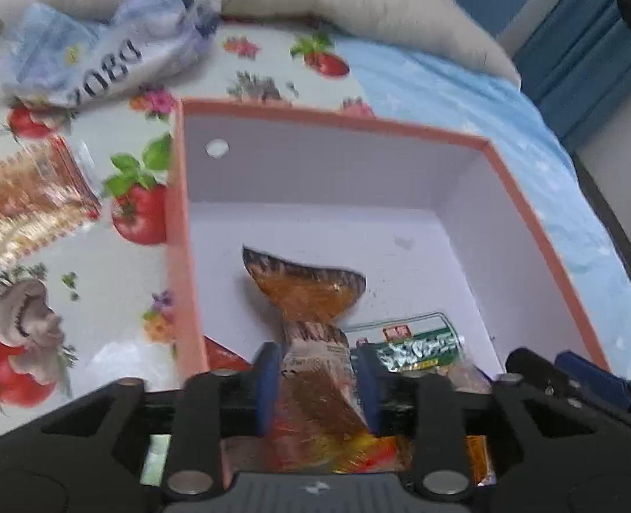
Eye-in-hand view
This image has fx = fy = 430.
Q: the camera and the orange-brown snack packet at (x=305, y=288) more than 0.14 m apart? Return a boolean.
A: true
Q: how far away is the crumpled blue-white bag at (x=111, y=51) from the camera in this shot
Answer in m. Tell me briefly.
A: From the viewpoint of this photo, the crumpled blue-white bag at (x=111, y=51) is 0.366 m away.
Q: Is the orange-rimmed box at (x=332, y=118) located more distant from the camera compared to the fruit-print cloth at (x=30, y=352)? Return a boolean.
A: true
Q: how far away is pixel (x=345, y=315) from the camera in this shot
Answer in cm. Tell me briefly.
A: Seen from the camera, pixel (x=345, y=315) lies at a depth of 38.2 cm.
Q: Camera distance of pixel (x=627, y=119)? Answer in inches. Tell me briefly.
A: Along the camera's viewing axis, pixel (x=627, y=119) is 67.6 in out.
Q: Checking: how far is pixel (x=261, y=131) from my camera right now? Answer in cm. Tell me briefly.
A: The distance between the lens and pixel (x=261, y=131) is 33.6 cm.
